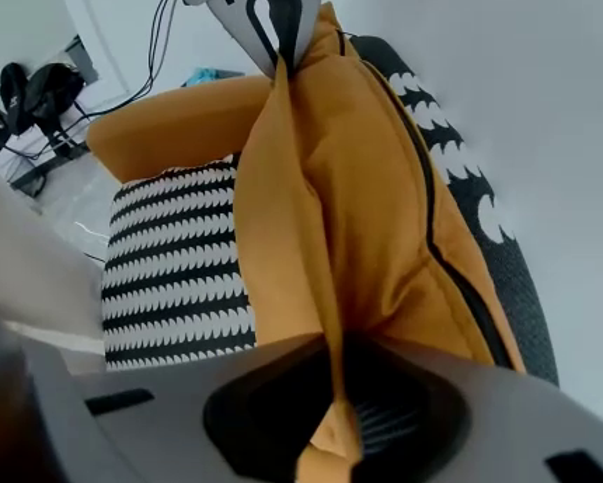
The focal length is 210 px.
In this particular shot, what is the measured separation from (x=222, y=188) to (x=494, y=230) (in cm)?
33.3

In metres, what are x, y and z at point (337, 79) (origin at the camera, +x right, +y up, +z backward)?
(0.022, 0.122, -0.134)

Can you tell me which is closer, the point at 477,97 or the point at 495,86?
the point at 495,86

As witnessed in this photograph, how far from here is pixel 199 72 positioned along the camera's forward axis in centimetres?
80.7

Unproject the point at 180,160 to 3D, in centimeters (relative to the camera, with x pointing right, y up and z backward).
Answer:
(-18.9, 11.9, -30.2)

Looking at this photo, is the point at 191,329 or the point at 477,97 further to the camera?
the point at 191,329

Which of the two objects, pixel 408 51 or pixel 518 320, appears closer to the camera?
pixel 518 320

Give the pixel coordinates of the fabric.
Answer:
(338, 201)

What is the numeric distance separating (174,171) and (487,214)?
408 millimetres

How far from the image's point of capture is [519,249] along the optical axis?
120mm

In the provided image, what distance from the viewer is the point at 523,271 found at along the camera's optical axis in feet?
0.37

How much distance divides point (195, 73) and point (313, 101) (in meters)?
1.07

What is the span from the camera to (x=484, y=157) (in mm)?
147

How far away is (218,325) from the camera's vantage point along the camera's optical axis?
27.4cm

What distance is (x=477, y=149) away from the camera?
152mm

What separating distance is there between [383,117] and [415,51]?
0.683ft

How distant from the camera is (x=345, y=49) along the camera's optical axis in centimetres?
16.5

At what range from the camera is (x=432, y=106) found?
179mm
